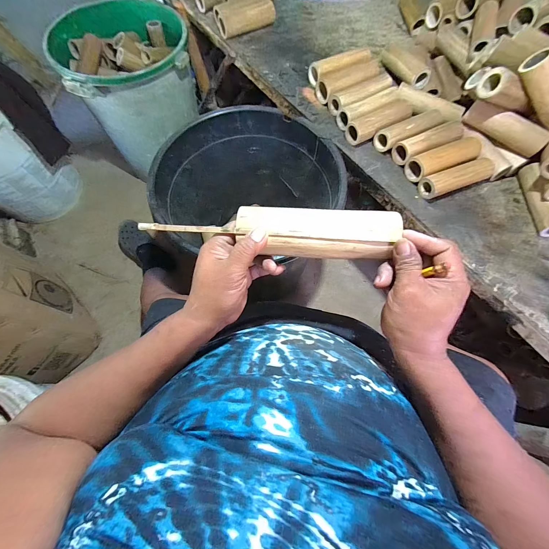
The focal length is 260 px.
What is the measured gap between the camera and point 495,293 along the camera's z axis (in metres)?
0.561

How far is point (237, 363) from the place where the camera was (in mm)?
291

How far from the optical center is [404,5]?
942mm

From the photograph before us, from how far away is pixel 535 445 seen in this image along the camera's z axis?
695 millimetres

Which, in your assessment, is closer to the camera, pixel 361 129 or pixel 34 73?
pixel 361 129

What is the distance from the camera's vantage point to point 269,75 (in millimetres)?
794

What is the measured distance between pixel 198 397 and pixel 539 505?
32.4 centimetres

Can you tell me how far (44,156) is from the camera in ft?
3.384

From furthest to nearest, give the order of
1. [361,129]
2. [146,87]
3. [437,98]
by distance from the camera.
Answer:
1. [146,87]
2. [437,98]
3. [361,129]

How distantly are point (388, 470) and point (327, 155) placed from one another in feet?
2.226

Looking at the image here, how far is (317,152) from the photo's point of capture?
0.734 meters

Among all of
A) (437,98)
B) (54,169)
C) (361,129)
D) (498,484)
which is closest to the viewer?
(498,484)

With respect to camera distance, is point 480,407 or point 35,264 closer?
point 480,407

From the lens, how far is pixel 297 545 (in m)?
0.174

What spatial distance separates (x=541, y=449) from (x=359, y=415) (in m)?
0.801

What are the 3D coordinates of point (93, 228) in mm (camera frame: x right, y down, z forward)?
(-862, -219, 1245)

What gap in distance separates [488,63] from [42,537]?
1.040 metres

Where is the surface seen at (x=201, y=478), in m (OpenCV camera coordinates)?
(-0.055, 0.155, 0.199)

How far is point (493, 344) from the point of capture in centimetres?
84.4

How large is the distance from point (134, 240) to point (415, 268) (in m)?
1.069

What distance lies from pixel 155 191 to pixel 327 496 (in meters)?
0.664

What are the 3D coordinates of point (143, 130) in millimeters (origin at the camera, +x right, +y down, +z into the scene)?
(-496, -543, 991)
